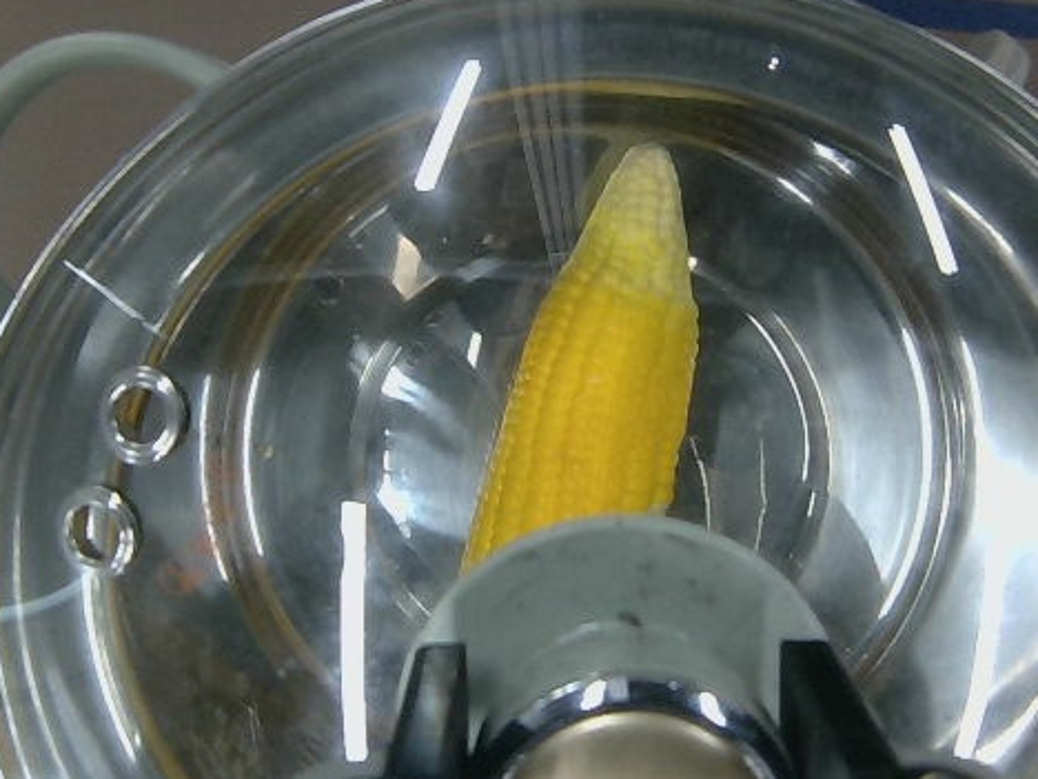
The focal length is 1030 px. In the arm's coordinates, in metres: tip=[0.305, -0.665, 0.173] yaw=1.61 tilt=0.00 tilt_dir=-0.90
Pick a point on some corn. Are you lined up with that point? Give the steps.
Corn: pixel (597, 402)
Spot straight below the gripper: (621, 697)
Offset right in the image ≈ 0.000 m
Offset up in the image ≈ 0.032 m
Image right, in the arm's axes = (cos(yaw), sin(yaw)) = (cos(1.61), sin(1.61)) = (-0.039, 0.999)
Image up, in the arm's axes = (-sin(yaw), cos(yaw)) = (-0.999, -0.039)
Move = offset right · image right + offset up · image up = 0.000 · (-0.039, 0.999) + 0.032 · (-0.999, -0.039) = (-0.032, -0.001) m
Target = tip + move = (0.305, -0.665) + (-0.032, -0.001) = (0.273, -0.666) m
Distance to move = √((-0.032)² + (-0.001)²) = 0.032 m
Lined up (within 0.02 m)? 0.032 ≥ 0.02, so no
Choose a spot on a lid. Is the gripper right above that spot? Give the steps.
Lid: pixel (963, 413)
Spot straight below the gripper: (621, 697)
Offset right in the image ≈ 0.091 m
Offset up in the image ≈ 0.023 m
Image right, in the arm's axes = (cos(yaw), sin(yaw)) = (cos(1.61), sin(1.61)) = (-0.039, 0.999)
Image up, in the arm's axes = (-sin(yaw), cos(yaw)) = (-0.999, -0.039)
Move = offset right · image right + offset up · image up = 0.091 · (-0.039, 0.999) + 0.023 · (-0.999, -0.039) = (-0.027, 0.090) m
Target = tip + move = (0.305, -0.665) + (-0.027, 0.090) = (0.278, -0.575) m
Distance to move = √((-0.027)² + 0.090²) = 0.094 m
Lined up (within 0.02 m)? 0.094 ≥ 0.02, so no
